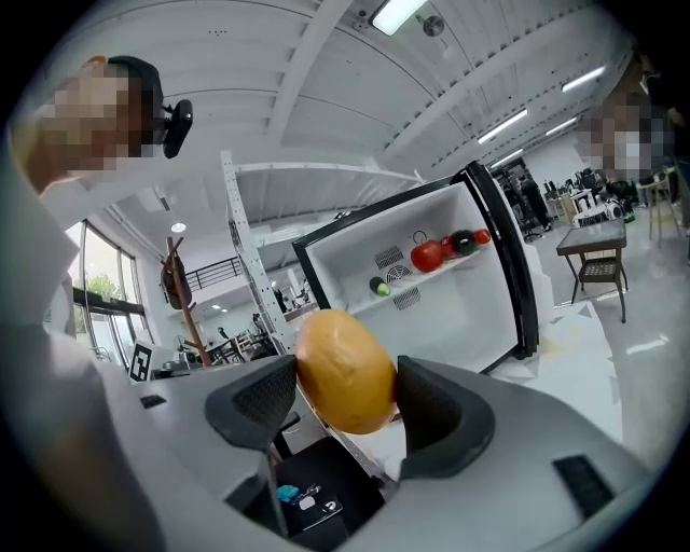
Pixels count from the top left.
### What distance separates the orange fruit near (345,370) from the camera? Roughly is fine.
Estimated at 0.09 m.

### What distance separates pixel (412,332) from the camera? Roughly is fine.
Estimated at 0.50 m.

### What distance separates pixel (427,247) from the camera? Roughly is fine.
Estimated at 0.35 m.

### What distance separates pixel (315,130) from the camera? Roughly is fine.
Estimated at 1.56 m.

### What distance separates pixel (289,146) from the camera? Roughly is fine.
Estimated at 1.49 m.

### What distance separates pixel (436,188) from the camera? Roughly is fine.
Estimated at 0.29 m.

